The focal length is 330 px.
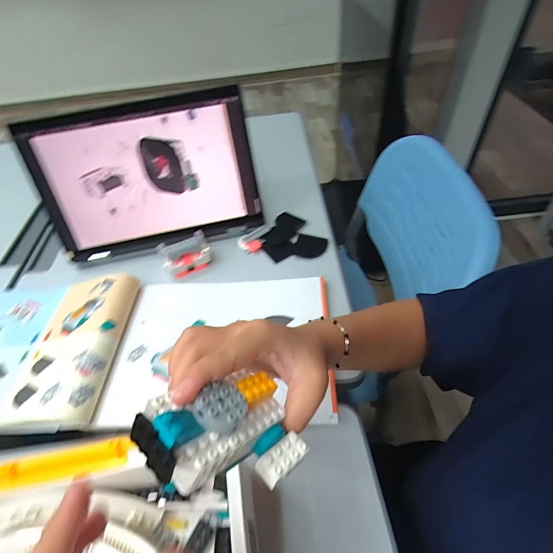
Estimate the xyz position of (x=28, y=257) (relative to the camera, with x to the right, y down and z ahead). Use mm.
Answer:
(-405, -30, 544)

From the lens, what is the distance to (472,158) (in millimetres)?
1347

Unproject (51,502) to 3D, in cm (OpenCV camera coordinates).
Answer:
(-17.6, 17.7, 26.1)

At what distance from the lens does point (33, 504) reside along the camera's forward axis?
25.9 centimetres

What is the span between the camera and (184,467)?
0.515 feet

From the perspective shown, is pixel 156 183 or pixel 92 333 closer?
pixel 92 333

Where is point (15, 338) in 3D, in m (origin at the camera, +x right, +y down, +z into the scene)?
(-0.344, 0.081, 0.440)

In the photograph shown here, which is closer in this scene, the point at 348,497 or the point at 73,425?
the point at 348,497

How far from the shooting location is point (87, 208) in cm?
48.1

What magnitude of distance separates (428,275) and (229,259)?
1.093 feet

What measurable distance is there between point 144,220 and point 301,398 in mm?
392

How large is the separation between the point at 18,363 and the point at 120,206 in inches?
9.49

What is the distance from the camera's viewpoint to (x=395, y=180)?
670 millimetres

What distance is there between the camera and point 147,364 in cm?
39.4

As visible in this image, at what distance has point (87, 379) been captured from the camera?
1.186 ft

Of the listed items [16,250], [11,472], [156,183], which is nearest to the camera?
[11,472]

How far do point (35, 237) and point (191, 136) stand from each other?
13.20 inches

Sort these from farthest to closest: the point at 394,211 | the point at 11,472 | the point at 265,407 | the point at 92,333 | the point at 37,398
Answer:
the point at 394,211 > the point at 92,333 > the point at 37,398 > the point at 11,472 > the point at 265,407

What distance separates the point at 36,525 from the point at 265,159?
0.91 metres

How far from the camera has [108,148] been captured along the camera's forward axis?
1.493ft

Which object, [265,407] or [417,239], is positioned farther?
[417,239]

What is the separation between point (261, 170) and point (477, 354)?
0.87 metres

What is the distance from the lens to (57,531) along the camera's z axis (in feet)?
0.42
